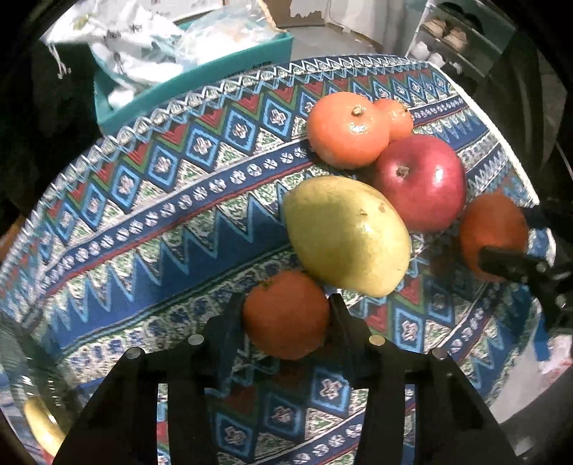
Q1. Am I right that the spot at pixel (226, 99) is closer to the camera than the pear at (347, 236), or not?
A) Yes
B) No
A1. B

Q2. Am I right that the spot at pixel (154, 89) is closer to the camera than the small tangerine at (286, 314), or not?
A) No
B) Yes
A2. A

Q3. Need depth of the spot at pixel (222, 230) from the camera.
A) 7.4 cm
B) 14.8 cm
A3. B

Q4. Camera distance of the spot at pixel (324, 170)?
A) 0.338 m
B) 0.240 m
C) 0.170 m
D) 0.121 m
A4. C

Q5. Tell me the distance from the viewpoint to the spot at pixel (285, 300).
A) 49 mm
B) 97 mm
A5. B

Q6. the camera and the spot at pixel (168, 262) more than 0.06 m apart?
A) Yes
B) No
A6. A

